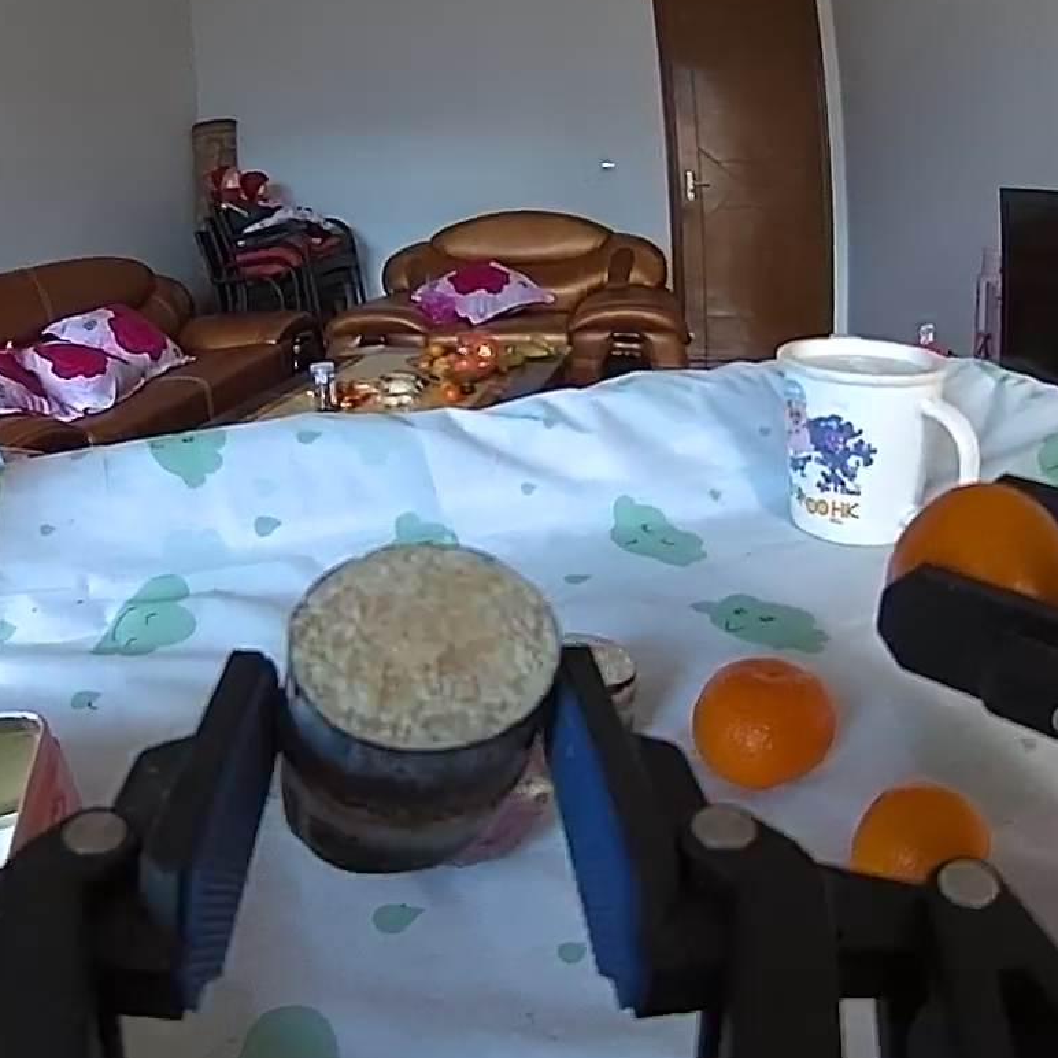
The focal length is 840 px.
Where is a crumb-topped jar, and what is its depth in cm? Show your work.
Pixel: (421, 650)
Edge pixels: (286, 701), (536, 716)
Size in pixels = √((536 − 286)² + (716 − 701)²) = 250 px
Physical size ≈ 3.2 cm
Depth = focal length × physical size / size in pixels = 840 × 3.2 / 250 = 10.8 cm
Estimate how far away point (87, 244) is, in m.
3.617
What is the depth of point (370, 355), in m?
2.764
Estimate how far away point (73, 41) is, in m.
3.409
